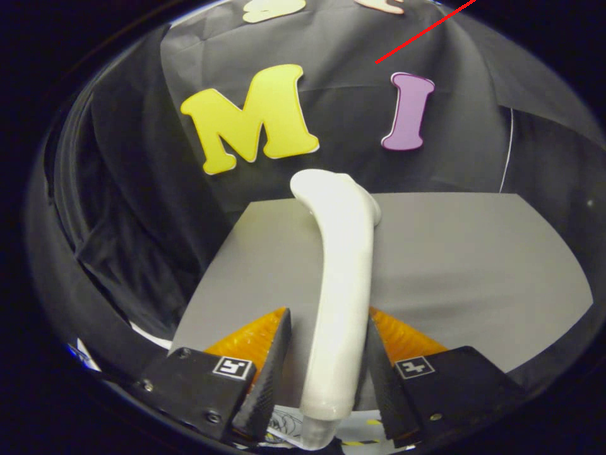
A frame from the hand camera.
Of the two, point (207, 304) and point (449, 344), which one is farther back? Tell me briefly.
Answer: Point (207, 304) is farther.
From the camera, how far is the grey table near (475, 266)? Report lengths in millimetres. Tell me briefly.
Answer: Roughly 136 mm.
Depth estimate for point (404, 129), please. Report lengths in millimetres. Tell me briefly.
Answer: Approximately 486 mm.
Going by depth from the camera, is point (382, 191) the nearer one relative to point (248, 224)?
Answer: no
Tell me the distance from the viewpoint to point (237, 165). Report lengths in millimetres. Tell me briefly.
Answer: Maybe 562 mm.
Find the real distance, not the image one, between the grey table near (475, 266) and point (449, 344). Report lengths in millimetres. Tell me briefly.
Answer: Best guess: 95 mm.
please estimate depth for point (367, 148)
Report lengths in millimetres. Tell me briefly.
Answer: Roughly 546 mm.
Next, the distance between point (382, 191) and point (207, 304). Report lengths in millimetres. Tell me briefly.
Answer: That's roughly 639 mm.
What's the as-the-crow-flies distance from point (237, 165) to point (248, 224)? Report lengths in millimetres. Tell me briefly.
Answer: About 369 mm.
